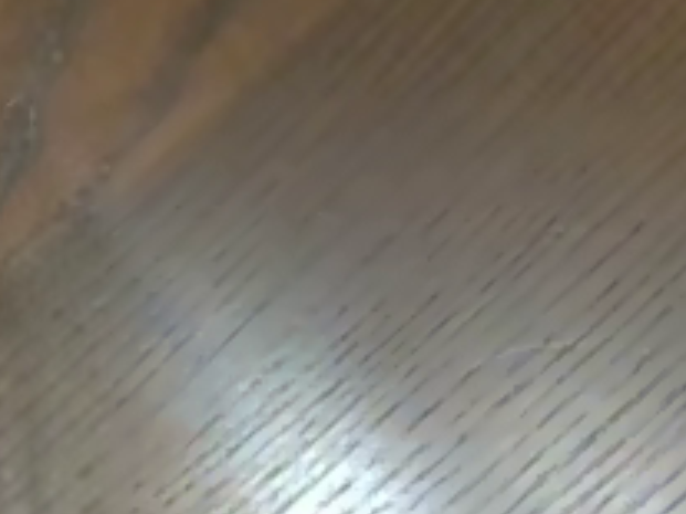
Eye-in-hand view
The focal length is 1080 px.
> From the viewpoint of this shot, is point (187,369) under 30 centimeters away? (Y/N)
Y.
> Find the distance between point (528,74) and the camera. (Unit: centimetres)
21.4
> How far is point (111,509) from where the picture was taken (centimetres)?
22.8
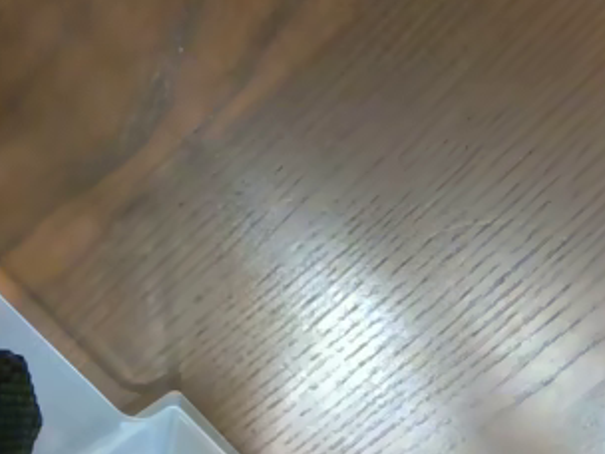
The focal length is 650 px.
> From the viewpoint of this shot, is point (554,247) under 9.7 centimeters away? (Y/N)
N.
> Find the distance between point (514,70) and the camera. (Unit: centimetres)
20.9
> How far is point (164,76) from where the picture was taken (centimetres)?
20.1
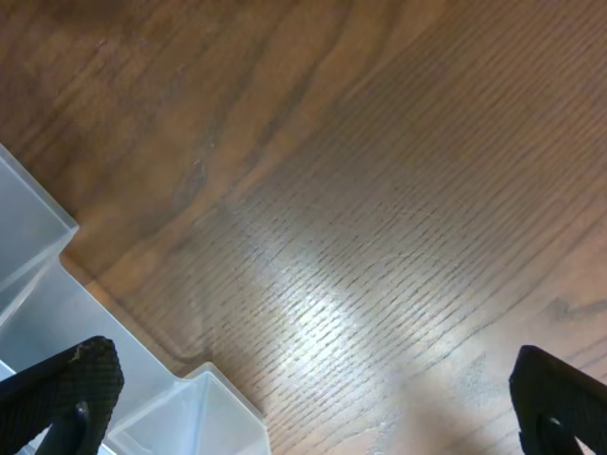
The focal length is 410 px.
> From the viewpoint of this shot, is point (435,133) under 50 centimeters away? (Y/N)
Y.
> Find the distance between point (568,417) and the camera. (Unit: centimetres)
7.4
> How far is point (527,303) from where the picture was taken (centimetres)?
25.0
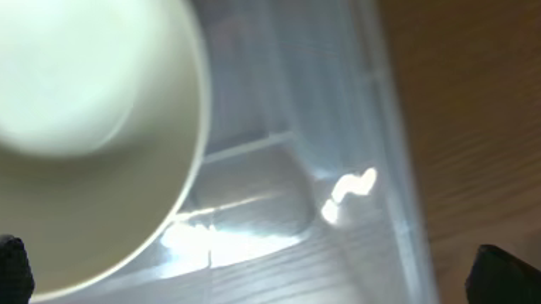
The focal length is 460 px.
> From the viewpoint of this shot, is point (460,82) under 48 centimeters away? (Y/N)
Y.
> Find the distance between point (401,231) and the camera. (Unit: centimetres)
29.9
> How far is point (446,77) from where the picture was taken (centimetres)?
27.4
